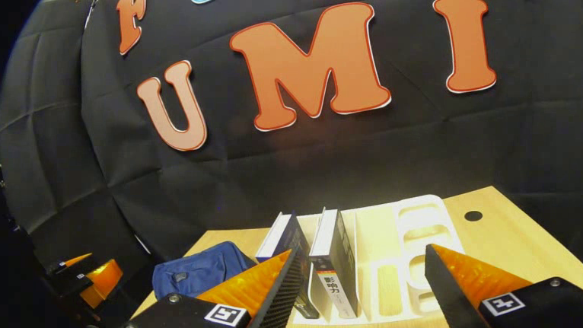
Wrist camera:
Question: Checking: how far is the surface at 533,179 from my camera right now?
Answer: I'd estimate 0.532 m.

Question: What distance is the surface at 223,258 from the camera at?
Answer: Estimated at 0.606 m.

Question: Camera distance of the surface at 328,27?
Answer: Roughly 0.471 m from the viewpoint.

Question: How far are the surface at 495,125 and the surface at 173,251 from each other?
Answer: They're about 1.261 m apart.

